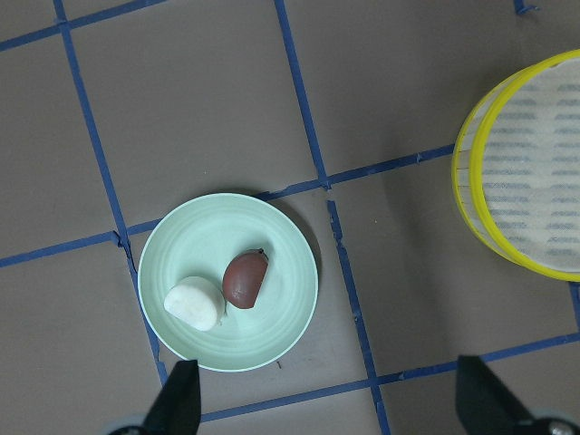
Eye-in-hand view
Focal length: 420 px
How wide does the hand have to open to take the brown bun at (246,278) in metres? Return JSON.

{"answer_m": 0.042}

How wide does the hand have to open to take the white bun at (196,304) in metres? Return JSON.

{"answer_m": 0.060}

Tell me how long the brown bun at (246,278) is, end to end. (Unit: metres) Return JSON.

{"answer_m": 0.064}

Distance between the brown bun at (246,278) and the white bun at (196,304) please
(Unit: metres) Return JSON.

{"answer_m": 0.062}

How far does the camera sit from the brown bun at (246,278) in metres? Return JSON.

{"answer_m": 0.447}

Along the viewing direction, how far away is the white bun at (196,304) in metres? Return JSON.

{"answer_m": 0.456}

